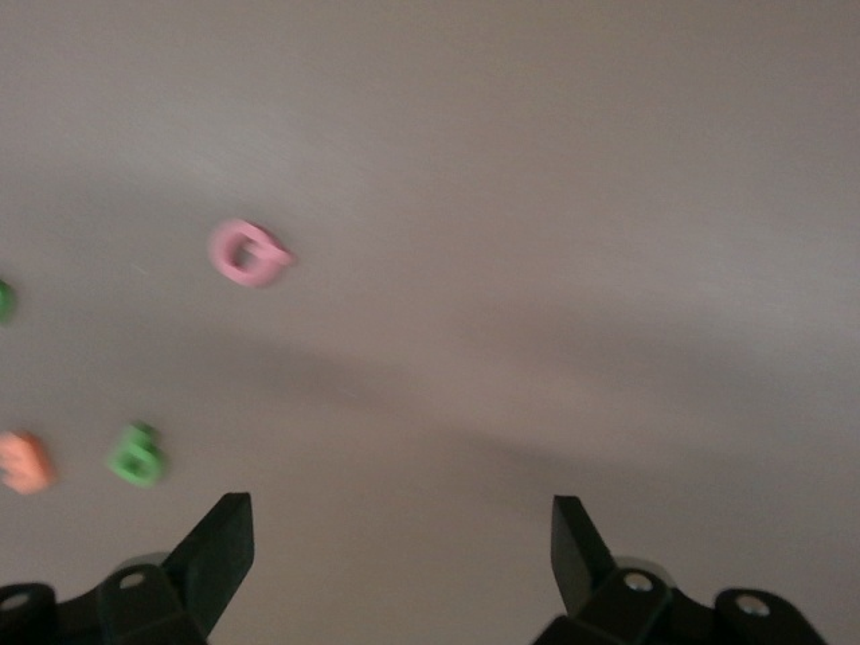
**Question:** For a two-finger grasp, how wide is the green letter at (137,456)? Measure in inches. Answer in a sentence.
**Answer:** The green letter at (137,456) is approximately 1.3 in in width.

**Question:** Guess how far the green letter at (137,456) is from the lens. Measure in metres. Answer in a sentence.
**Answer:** The distance from the camera to the green letter at (137,456) is 0.301 m.

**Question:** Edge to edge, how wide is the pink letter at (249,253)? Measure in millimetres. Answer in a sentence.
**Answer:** From the image, the width of the pink letter at (249,253) is estimated at 41 mm.

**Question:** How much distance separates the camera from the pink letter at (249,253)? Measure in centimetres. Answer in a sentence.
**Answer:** Relative to the camera, the pink letter at (249,253) sits at a depth of 28.5 cm.

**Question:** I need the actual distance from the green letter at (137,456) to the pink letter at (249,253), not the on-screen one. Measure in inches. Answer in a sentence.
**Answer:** As the crow flies, the green letter at (137,456) to the pink letter at (249,253) is 5.4 in.

